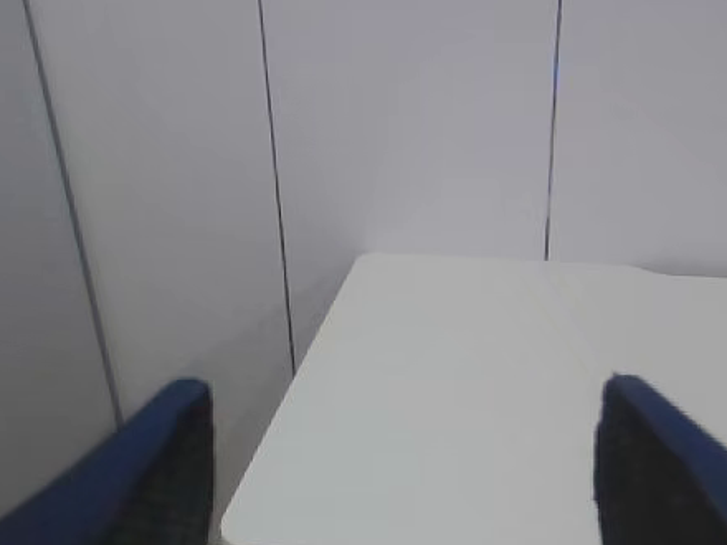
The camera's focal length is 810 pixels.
The point at (496, 192) has a depth from the camera of 113.8 cm.
The z-distance from the camera to the point at (486, 379) is 92.1 cm.
The camera is separated from the point at (400, 433) by 84.3 cm.
The vector from the point at (486, 379) to the point at (623, 47) has a length of 45.7 cm.
Measured from the camera, the point at (382, 172) is 115.6 cm away.
A straight line from the point at (382, 172) to the point at (496, 192) would be 16.5 cm long.
As for the point at (623, 47) and the point at (232, 227), the farther away is the point at (232, 227).
The distance between the lens and the point at (336, 116) is 112.8 cm.
